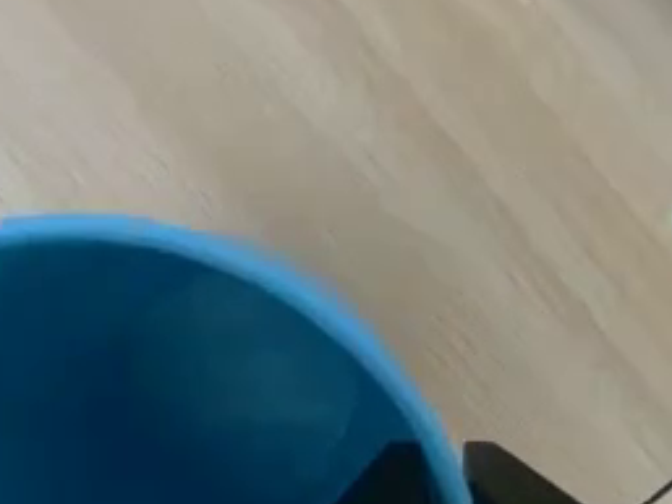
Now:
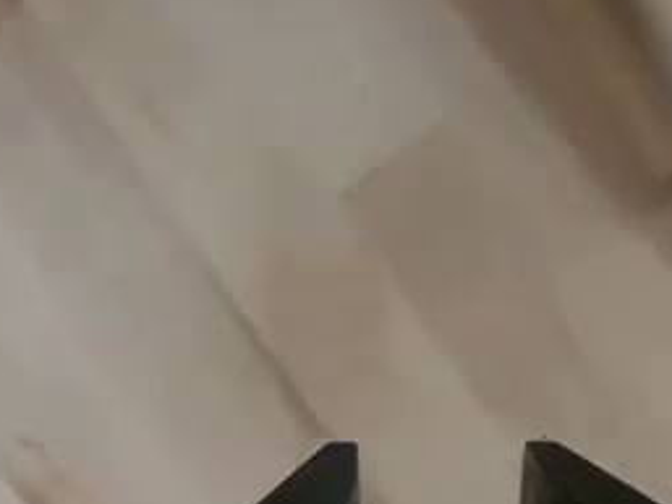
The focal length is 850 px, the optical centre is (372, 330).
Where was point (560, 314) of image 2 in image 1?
out of view
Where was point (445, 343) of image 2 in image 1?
out of view
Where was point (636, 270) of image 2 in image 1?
out of view
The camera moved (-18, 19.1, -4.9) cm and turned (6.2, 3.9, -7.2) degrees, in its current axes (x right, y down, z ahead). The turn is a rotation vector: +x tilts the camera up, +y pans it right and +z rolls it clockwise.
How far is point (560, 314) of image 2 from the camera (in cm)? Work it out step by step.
Match in image 1: out of view, so can't triangulate
Depth ≈ 28.0 cm
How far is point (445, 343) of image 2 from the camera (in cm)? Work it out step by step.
Match in image 1: out of view, so can't triangulate
Depth ≈ 27.8 cm
